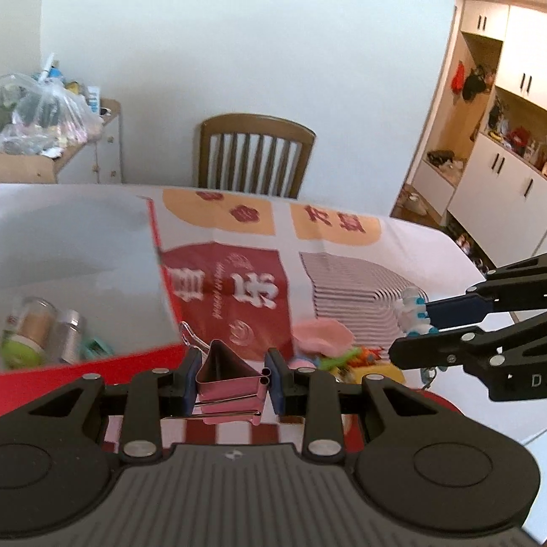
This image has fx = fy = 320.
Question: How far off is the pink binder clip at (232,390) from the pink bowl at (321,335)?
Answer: 260 millimeters.

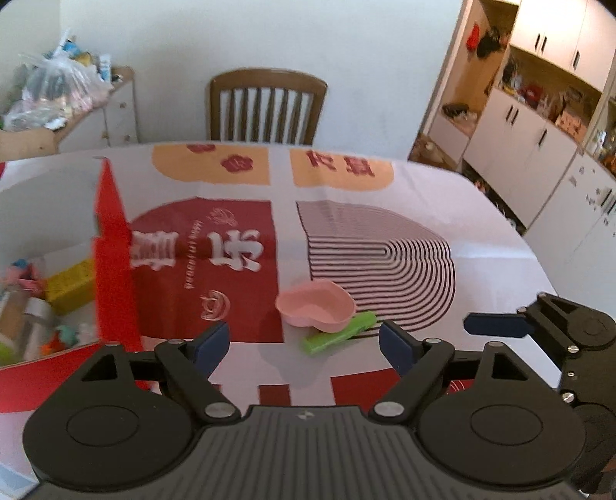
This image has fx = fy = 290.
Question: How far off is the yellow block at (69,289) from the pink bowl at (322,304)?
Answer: 256 millimeters.

